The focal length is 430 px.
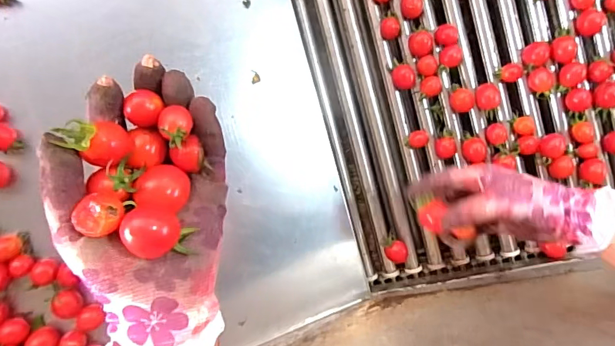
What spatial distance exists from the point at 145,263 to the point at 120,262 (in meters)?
0.013

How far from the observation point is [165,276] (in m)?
0.259

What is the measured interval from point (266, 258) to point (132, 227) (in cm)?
31.6

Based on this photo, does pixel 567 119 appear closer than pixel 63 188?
No

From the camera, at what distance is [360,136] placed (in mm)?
574

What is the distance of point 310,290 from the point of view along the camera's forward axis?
0.561 meters

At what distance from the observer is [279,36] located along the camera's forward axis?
52.9 cm

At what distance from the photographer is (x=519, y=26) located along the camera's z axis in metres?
0.502

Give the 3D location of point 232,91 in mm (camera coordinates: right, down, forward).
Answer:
(-90, -101, 520)

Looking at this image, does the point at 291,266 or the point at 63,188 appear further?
the point at 291,266

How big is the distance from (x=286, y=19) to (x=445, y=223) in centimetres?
31.3

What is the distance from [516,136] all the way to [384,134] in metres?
0.164

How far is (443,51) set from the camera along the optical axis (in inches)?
20.25

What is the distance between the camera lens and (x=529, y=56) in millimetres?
489

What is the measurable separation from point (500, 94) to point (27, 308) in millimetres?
587

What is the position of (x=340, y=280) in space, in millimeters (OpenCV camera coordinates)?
(43, 138, 568)

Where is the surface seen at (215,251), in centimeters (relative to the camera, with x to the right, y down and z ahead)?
(-5.8, 4.9, 27.8)

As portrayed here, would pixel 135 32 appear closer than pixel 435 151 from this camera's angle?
Yes

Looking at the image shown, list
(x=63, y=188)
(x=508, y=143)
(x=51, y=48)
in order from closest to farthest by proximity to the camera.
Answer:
(x=63, y=188) < (x=51, y=48) < (x=508, y=143)

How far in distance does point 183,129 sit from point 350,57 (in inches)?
13.80

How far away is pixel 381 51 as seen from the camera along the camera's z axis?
1.793ft

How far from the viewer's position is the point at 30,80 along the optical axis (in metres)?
0.469

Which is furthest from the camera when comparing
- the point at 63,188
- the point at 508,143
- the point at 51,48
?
the point at 508,143
